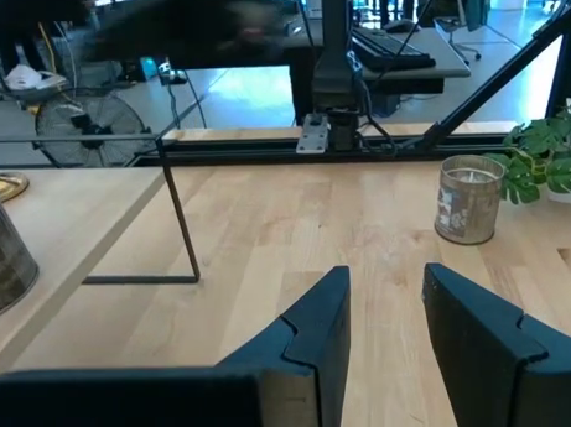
From where the picture was taken, the small plant is about 21.2 inches away.
The estimated width of the grey-fill jar is 2.8 inches.
The actual length of the grey-fill jar is close to 4.5 inches.
